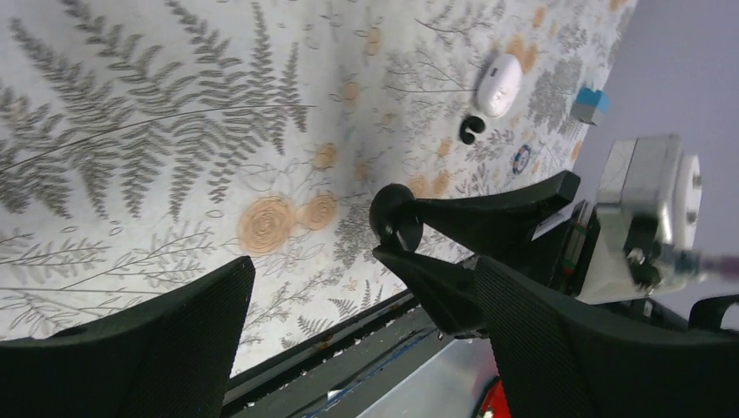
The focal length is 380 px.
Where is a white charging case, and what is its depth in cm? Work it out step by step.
Position in the image: (498, 87)
Edge pixels: (485, 115), (514, 56)
Span in the image = sqrt((514 - 485)^2 + (115 - 56)^2) = 66 px
Real span ≈ 5.6 cm
Depth = focal length * real span / span in the image = 380 * 5.6 / 66 = 32.2 cm
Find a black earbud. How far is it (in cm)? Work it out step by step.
Position in the image: (473, 124)
Edge pixels: (461, 139), (479, 118)
Span in the image = sqrt((479 - 461)^2 + (139 - 118)^2) = 28 px
Real span ≈ 2.5 cm
Depth = focal length * real span / span in the image = 380 * 2.5 / 28 = 33.9 cm
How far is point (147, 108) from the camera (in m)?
0.158
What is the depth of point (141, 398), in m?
0.075
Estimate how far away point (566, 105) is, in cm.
53.4
